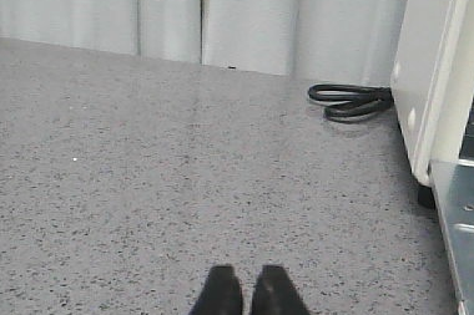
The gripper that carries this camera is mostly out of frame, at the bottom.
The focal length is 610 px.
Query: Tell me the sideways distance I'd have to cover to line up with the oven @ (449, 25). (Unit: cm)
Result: Right: 12.4 cm.
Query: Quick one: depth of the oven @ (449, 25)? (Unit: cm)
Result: 37.2 cm.
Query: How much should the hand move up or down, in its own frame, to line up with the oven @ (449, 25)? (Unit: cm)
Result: Up: 0.4 cm.
